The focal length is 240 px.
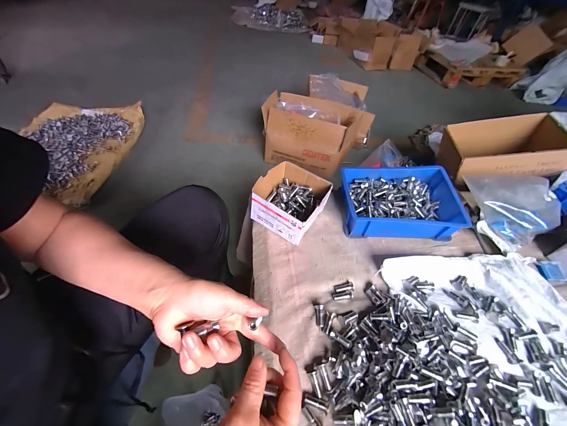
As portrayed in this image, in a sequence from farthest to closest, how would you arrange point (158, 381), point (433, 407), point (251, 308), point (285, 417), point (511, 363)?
point (158, 381) > point (511, 363) > point (433, 407) > point (251, 308) > point (285, 417)

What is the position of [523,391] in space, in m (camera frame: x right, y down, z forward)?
(0.380, 0.284, 0.382)

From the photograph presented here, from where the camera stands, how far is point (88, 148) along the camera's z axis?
1.154 metres

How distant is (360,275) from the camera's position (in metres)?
0.494

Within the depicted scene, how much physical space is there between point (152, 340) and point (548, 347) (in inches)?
29.01

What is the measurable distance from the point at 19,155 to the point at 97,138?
123.2 cm

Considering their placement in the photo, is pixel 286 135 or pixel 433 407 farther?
pixel 286 135

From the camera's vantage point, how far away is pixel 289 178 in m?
0.602

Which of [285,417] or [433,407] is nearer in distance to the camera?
[285,417]

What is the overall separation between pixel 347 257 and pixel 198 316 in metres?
0.346

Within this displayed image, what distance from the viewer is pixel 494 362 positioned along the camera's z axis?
40.4 centimetres

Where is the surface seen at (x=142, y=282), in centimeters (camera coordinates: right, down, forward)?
(-15.1, 7.4, 25.8)

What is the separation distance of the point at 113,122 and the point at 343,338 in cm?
153.7

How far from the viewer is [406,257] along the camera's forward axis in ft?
1.654

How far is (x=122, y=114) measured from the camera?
1.344 metres

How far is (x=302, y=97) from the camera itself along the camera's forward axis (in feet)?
3.832

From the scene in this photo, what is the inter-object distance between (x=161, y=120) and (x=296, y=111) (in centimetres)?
100.8

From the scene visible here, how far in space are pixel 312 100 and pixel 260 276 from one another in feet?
3.228

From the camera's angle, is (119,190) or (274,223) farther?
(119,190)

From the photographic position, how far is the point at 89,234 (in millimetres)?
282

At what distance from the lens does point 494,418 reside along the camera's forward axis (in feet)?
1.126

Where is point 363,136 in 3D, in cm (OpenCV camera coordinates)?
(42.5, -40.7, 128.5)

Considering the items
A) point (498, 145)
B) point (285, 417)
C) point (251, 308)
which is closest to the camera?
point (285, 417)
